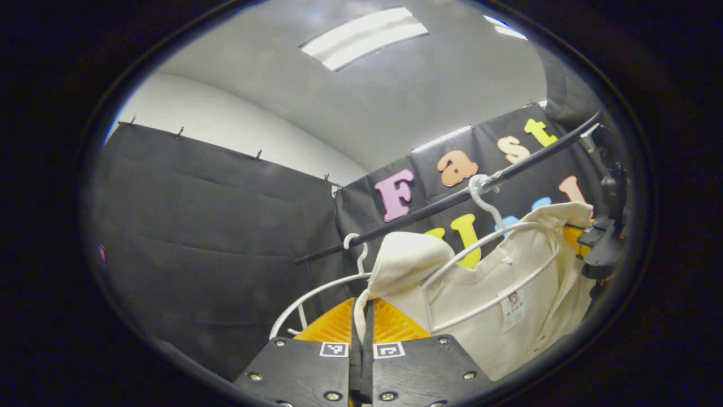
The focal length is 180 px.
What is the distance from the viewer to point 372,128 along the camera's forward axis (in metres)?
2.098

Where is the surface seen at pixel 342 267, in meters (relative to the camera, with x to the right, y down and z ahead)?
(-0.115, 0.440, 1.050)

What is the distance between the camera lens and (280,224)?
3.036 feet

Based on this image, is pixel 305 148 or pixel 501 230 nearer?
pixel 501 230

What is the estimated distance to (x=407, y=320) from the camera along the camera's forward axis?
0.092 meters

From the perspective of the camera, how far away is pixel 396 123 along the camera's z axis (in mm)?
2021

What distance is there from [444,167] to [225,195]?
125.6 centimetres

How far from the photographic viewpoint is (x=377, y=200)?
3.838ft

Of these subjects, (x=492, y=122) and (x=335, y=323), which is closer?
(x=335, y=323)

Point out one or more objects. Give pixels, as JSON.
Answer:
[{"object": "shirt", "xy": [497, 294]}]

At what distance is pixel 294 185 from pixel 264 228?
44.6 cm

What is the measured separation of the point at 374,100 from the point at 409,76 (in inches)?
20.95

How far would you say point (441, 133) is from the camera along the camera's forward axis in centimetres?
212.8

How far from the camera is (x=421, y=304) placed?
0.132m

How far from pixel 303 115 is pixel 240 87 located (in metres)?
0.943

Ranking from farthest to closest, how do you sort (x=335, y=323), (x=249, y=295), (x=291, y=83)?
1. (x=291, y=83)
2. (x=249, y=295)
3. (x=335, y=323)

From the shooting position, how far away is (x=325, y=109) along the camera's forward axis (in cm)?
182.2

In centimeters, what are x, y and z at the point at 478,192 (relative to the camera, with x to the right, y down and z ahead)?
(16.8, -1.9, 21.8)
